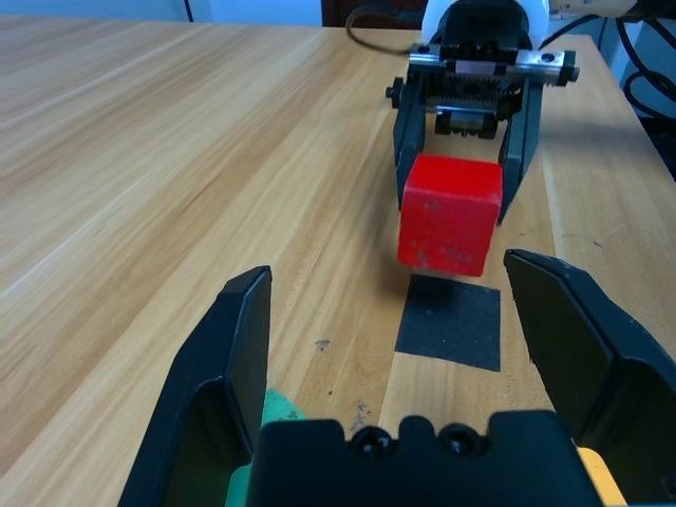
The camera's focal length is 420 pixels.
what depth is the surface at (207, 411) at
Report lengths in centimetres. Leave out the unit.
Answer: 7.6
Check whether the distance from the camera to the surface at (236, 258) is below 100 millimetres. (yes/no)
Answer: no
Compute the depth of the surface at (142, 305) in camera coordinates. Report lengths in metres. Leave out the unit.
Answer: 0.229
